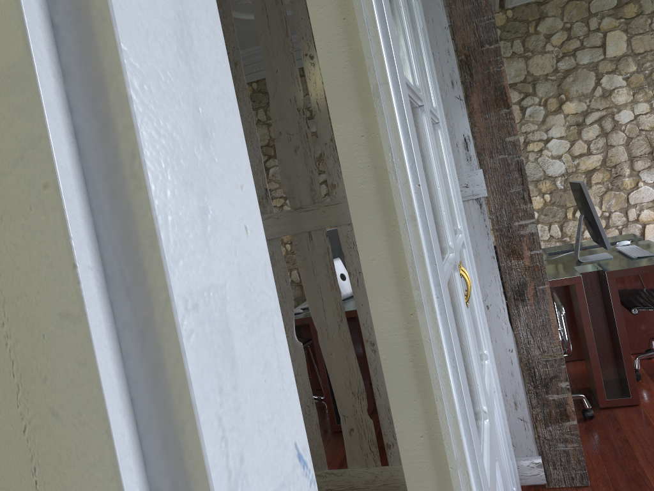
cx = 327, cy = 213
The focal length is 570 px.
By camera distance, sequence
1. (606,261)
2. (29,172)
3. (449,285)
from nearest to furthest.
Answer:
(29,172), (449,285), (606,261)

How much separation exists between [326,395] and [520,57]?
341 cm

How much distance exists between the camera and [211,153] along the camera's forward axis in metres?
0.25

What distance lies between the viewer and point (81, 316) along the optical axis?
0.64ft

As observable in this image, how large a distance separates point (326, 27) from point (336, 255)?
9.88ft

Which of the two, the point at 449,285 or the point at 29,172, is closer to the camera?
the point at 29,172

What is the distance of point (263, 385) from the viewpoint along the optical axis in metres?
0.26

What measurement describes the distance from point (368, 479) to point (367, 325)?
0.72 m

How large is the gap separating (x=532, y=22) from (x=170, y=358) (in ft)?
17.7

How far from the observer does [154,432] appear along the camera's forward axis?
206 millimetres

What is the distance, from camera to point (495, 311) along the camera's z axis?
2437 millimetres

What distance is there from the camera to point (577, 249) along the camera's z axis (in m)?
3.47

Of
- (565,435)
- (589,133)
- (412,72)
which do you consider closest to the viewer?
(412,72)

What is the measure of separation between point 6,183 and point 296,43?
549cm

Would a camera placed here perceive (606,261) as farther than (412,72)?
Yes

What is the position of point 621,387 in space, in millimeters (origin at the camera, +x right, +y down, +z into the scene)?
(1656, 973, 3178)

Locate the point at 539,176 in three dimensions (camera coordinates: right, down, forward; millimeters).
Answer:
(1900, -336, 5045)

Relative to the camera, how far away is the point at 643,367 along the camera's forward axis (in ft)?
11.5

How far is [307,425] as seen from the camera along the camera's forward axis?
2.71 metres

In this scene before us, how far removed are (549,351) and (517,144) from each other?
88 centimetres

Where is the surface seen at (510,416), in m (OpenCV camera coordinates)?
(0.79, 0.88, 2.45)

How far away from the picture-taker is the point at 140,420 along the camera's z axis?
0.21 meters

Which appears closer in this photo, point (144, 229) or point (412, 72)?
point (144, 229)
